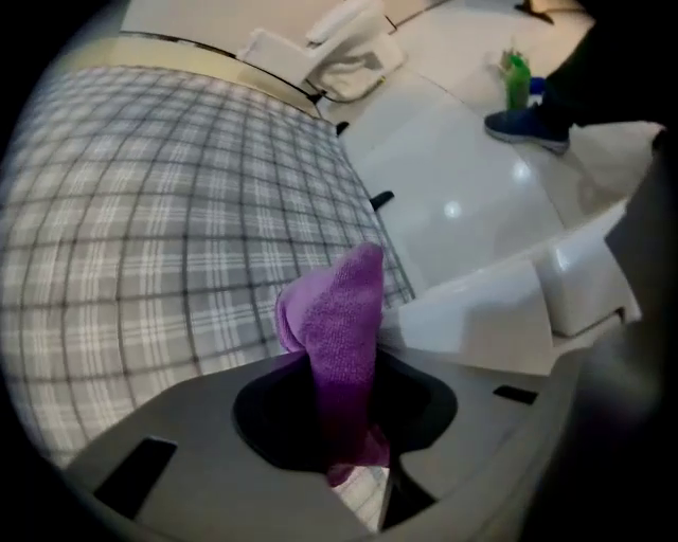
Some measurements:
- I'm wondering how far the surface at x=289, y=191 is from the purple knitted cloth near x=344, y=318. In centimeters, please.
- Around 34.3 cm, point to point.
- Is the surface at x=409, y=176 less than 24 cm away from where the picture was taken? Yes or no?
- No.
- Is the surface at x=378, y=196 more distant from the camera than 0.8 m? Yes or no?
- No.
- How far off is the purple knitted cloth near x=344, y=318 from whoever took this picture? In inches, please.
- The depth is 3.2 in.
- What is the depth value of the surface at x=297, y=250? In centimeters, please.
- It's roughly 28.3 cm from the lens.
